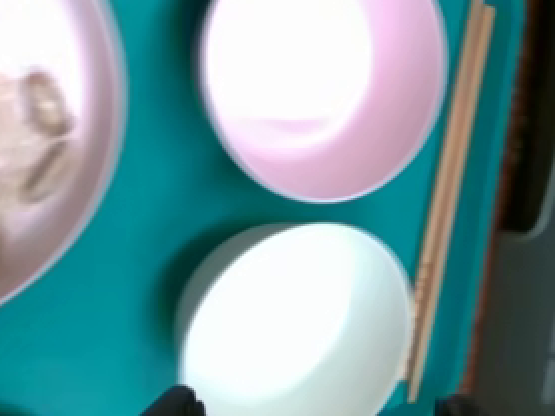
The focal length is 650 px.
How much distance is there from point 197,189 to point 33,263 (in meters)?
0.081

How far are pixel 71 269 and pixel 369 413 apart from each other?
160 mm

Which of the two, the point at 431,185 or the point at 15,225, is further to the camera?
the point at 431,185

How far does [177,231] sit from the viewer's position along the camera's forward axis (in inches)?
12.32

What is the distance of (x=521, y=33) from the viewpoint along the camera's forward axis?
0.380 metres

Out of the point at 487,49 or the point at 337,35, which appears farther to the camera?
the point at 487,49

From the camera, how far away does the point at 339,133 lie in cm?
32.5

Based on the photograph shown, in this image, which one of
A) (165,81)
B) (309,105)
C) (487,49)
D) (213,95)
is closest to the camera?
(213,95)

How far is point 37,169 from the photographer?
0.270 metres

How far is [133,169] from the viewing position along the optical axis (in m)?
0.297

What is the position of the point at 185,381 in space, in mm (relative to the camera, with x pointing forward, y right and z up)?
(279, -38, -73)

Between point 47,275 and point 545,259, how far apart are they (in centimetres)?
27.6

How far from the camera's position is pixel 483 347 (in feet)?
1.392

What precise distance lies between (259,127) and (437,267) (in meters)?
0.150

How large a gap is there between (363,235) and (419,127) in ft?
0.192

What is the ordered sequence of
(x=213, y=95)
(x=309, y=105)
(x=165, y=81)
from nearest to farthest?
1. (x=213, y=95)
2. (x=165, y=81)
3. (x=309, y=105)

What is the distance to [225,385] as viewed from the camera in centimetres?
32.9

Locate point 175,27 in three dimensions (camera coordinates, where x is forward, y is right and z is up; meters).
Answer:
(0.291, -0.045, 0.081)

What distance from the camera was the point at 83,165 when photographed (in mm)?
273

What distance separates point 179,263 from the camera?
0.317 metres

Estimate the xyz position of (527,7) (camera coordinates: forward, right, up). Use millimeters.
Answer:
(381, 152, 122)

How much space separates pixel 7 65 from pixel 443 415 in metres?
0.229

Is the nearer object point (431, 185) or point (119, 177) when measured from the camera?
point (119, 177)
